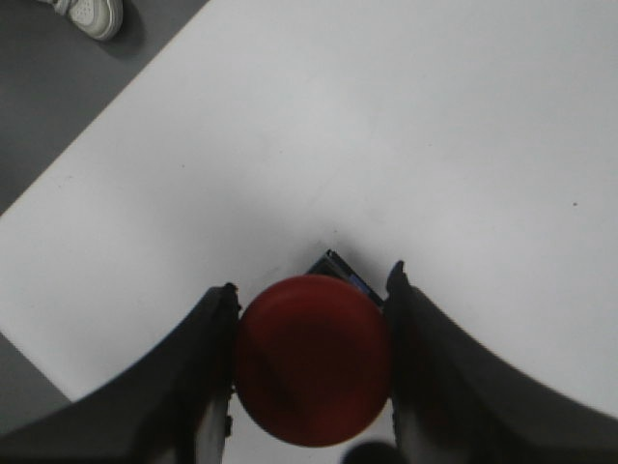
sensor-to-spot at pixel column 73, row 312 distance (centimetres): 19.0
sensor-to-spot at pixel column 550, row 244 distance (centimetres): 19.0
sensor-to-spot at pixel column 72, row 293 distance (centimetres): 19.0
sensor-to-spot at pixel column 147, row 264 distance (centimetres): 19.0
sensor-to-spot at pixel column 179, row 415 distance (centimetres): 7.6
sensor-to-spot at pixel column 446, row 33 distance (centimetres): 18.8
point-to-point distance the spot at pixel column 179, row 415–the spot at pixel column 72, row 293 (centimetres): 13.5
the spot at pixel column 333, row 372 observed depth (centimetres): 11.4
